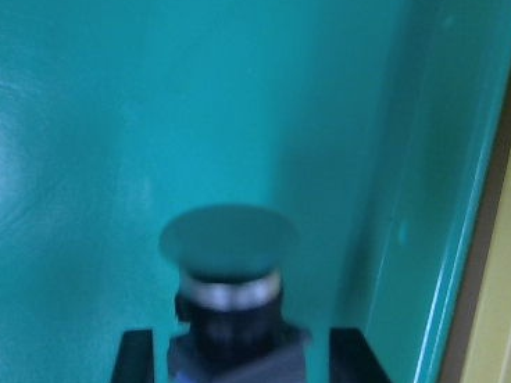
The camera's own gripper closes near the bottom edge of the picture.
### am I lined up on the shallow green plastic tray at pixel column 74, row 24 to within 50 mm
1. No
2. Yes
1

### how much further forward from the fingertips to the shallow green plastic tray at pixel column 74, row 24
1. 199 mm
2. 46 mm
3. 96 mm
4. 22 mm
3

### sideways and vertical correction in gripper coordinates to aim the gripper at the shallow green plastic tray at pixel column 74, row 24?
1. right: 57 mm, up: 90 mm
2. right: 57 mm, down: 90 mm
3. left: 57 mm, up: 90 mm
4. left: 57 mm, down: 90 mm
3

